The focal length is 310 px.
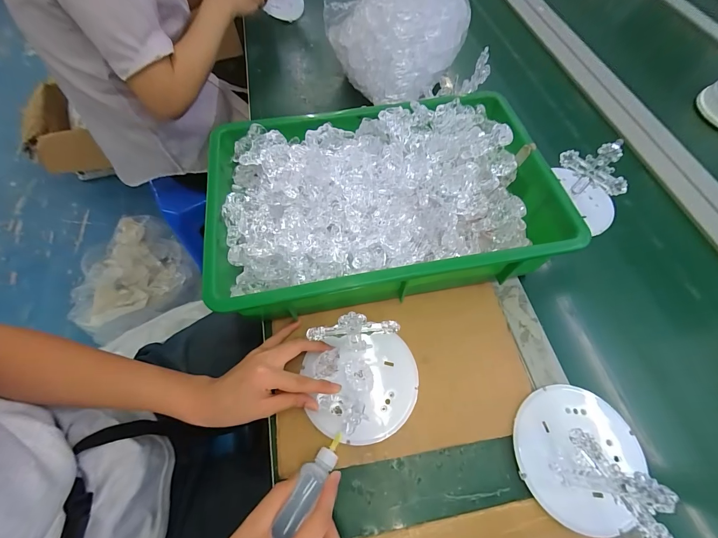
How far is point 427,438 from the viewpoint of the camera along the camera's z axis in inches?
12.98

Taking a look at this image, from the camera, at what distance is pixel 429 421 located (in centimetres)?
33.7

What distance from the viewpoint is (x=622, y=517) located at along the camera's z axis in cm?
29.3

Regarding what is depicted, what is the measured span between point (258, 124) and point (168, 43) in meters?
0.26

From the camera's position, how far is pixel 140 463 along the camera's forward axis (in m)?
0.34

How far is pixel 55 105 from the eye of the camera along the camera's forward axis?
1.46 meters

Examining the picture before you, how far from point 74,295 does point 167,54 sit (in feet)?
2.99

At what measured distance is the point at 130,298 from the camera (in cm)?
111.5

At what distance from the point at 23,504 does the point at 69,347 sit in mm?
137

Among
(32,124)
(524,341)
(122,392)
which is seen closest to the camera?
(122,392)

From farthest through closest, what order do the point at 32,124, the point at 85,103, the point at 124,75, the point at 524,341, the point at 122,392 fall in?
the point at 32,124 > the point at 85,103 > the point at 124,75 > the point at 524,341 > the point at 122,392

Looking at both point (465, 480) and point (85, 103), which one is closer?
point (465, 480)

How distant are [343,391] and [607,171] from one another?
41.6 centimetres

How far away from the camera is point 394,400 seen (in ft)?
1.13

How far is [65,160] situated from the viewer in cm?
141.9

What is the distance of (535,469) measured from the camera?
1.022 feet

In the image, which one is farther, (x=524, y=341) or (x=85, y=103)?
(x=85, y=103)

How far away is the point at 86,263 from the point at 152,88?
2.977ft

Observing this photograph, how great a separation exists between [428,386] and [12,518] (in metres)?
0.35

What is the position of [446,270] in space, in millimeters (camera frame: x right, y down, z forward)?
(92, 2, 328)

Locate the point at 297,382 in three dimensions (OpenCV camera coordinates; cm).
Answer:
(-6.1, 11.5, 31.6)

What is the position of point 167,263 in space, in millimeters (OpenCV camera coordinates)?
(-707, -18, 1168)

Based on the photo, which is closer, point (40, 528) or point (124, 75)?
point (40, 528)
